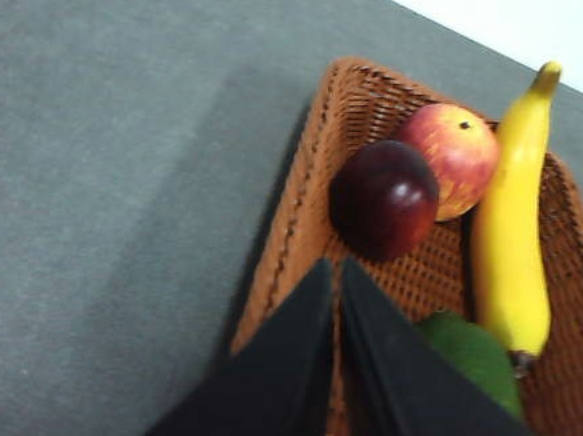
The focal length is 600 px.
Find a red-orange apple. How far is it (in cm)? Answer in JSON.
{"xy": [455, 142], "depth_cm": 37.3}
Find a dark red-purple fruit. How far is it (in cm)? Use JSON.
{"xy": [384, 192], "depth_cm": 32.8}
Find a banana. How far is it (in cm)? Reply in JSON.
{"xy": [508, 283], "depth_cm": 34.0}
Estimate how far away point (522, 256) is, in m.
0.36
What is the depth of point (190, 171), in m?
0.36
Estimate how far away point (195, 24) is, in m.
0.49
